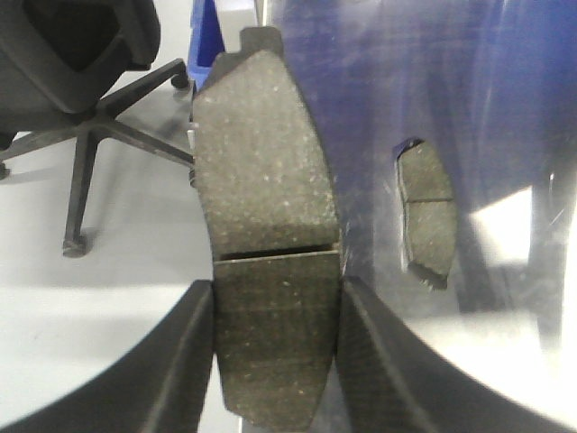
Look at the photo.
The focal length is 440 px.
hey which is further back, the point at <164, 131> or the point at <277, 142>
The point at <164, 131>
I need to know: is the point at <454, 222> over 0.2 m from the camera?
Yes
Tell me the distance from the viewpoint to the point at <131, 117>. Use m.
1.35 m
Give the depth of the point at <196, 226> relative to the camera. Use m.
1.23 m
